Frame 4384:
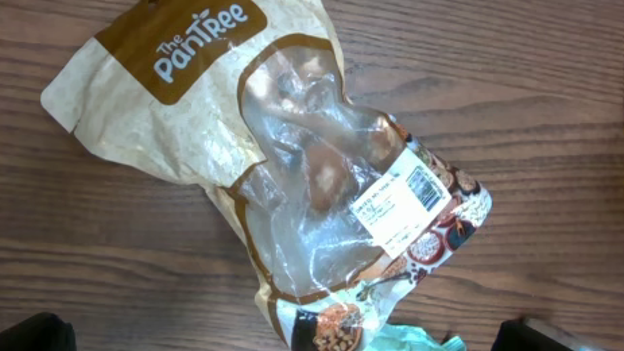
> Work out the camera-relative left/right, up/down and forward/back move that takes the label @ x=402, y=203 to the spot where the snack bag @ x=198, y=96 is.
left by 10.2 centimetres, up by 5.0 centimetres, back by 3.3 centimetres
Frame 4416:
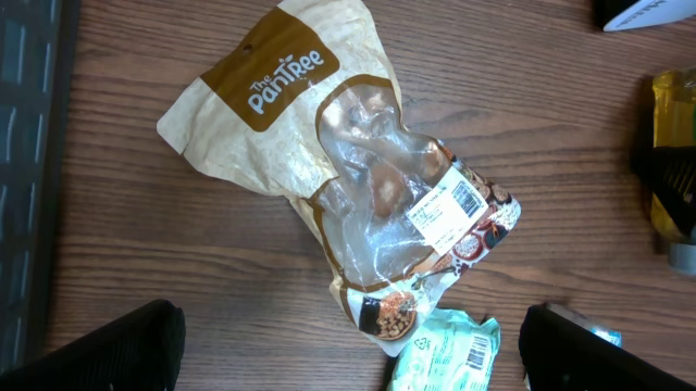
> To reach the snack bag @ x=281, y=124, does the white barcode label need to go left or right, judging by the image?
left
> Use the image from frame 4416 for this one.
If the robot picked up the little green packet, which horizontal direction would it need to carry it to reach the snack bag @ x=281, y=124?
left
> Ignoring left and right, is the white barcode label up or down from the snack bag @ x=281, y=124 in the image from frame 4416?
down
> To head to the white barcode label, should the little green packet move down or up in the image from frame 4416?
up
